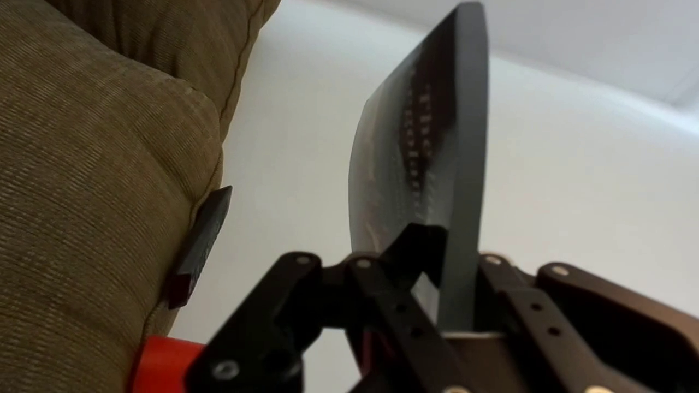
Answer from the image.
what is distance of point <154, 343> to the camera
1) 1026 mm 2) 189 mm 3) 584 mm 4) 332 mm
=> 4)
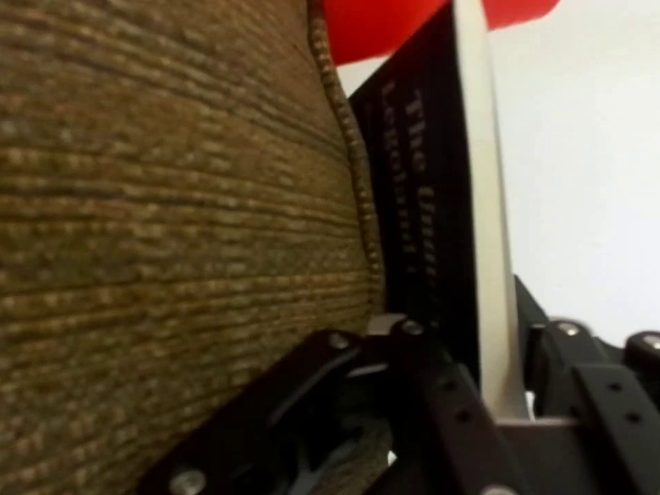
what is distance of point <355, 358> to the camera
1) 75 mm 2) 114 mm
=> 2)
